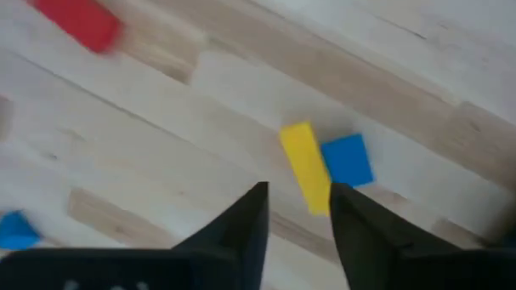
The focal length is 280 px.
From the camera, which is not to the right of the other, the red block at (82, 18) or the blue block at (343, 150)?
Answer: the red block
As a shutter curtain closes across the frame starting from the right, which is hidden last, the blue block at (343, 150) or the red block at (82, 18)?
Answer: the red block
